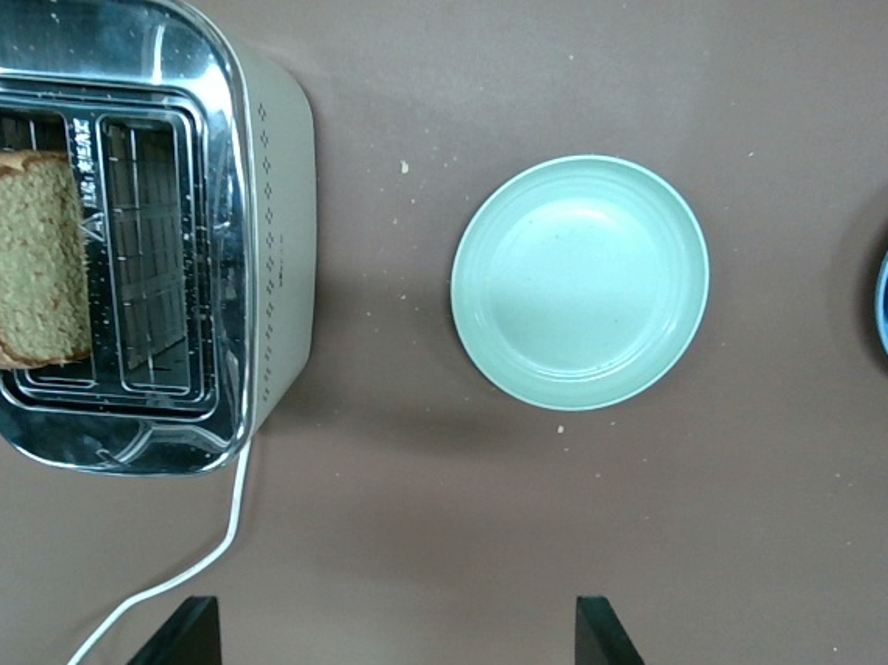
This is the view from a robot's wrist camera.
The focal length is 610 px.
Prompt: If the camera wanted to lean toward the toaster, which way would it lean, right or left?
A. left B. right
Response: A

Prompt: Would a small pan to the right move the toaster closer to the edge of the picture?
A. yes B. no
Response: A

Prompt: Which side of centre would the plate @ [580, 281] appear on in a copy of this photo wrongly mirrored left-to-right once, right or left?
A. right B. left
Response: B

